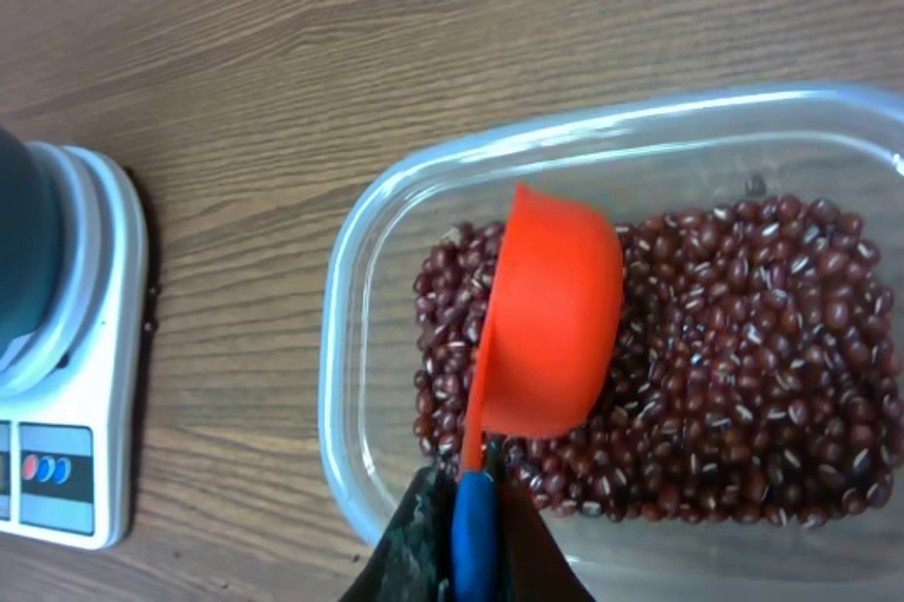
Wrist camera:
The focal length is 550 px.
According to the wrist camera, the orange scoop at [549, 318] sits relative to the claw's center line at 20mm up.
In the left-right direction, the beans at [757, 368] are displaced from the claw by 77mm right.
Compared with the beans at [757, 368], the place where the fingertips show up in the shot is lower.
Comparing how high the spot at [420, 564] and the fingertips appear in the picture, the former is lower.
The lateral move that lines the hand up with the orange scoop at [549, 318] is 14mm right.
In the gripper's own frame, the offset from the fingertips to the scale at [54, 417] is 230mm left, 106mm down and 161mm forward.
